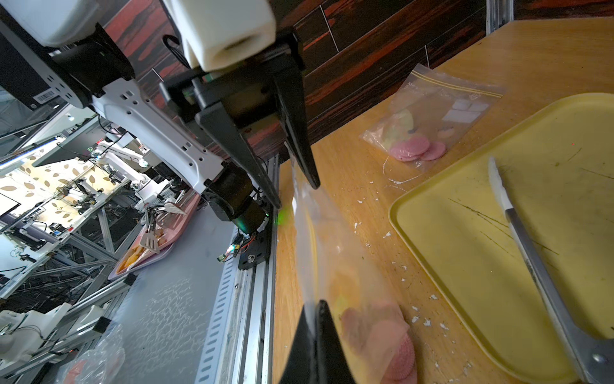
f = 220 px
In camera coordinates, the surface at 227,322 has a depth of 355 millimetres.
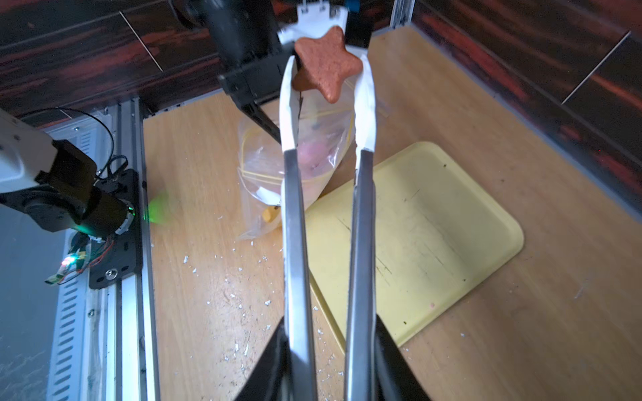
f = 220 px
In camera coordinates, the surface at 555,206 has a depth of 354 millimetres.
